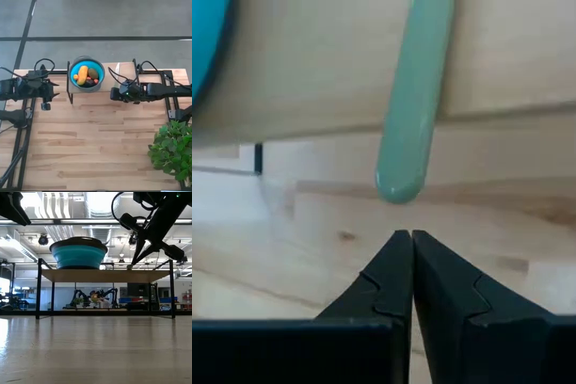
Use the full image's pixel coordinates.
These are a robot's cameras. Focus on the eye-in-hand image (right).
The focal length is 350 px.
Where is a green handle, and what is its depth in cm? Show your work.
Location: (416, 107)
Opposite edges: (390, 95), (438, 104)
Apparent span = sqrt((438 - 390)^2 + (104 - 95)^2) = 49 px
Actual span ≈ 1.5 cm
Depth = focal length * actual span / apparent span = 350 * 1.5 / 49 = 10.7 cm
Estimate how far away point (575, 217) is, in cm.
21.7
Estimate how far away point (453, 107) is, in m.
0.109
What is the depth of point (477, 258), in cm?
25.0
